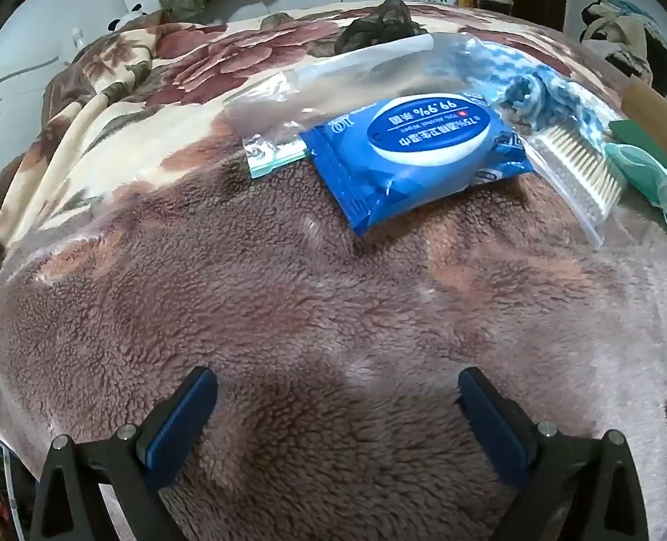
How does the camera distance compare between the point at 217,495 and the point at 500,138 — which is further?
the point at 500,138

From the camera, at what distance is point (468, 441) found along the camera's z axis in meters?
0.083

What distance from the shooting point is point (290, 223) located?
0.143 meters

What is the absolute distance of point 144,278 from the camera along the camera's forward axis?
131mm

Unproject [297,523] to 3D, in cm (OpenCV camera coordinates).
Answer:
(-1.4, 9.0, 7.2)

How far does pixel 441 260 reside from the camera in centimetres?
12.7

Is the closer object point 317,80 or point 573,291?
point 573,291

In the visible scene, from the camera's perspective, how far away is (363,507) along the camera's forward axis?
7.5cm

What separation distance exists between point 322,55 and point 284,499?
0.509m

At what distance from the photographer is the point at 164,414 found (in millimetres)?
67

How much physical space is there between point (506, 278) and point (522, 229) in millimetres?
36

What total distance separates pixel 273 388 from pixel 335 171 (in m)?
0.099

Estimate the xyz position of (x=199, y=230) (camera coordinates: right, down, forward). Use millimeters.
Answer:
(-76, -24, 148)

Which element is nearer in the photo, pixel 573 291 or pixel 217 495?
pixel 217 495

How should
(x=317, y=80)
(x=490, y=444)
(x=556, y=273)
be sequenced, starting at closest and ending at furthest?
1. (x=490, y=444)
2. (x=556, y=273)
3. (x=317, y=80)

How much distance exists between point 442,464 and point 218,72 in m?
0.650

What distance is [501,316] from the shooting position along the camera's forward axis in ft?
0.361

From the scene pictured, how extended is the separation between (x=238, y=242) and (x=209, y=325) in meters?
0.046

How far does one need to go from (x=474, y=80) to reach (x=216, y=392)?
0.270m

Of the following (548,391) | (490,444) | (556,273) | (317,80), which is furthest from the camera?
(317,80)

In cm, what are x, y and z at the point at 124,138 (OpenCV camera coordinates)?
(-30.6, -20.0, 30.2)

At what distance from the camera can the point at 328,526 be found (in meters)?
0.071

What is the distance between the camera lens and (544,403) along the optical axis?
8.6 cm
